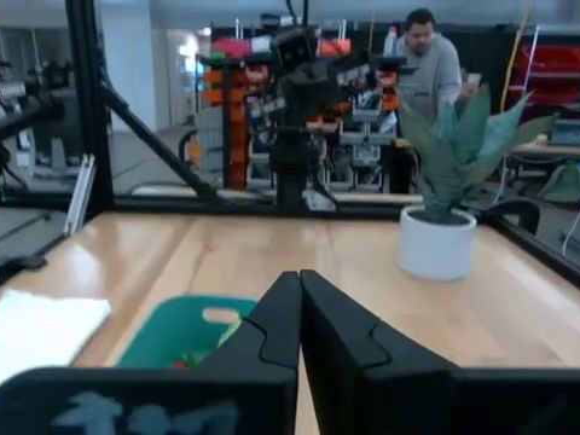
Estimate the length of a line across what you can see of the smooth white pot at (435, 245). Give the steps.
Physical size ≈ 9.0 cm
Edges: (400, 239), (470, 248)
Size in the image = √((470 − 400)² + (248 − 239)²) = 71 px
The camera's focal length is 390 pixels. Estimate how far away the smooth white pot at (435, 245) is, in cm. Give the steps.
Distance = focal length × physical size ÷ size in the image = 390 × 9.0 ÷ 71 = 49.4 cm
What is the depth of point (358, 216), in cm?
74.4
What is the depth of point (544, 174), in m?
3.327
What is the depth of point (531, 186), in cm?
345.6
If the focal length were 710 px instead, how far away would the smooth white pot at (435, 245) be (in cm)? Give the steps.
Distance = focal length × physical size ÷ size in the image = 710 × 9.0 ÷ 71 = 90.0 cm
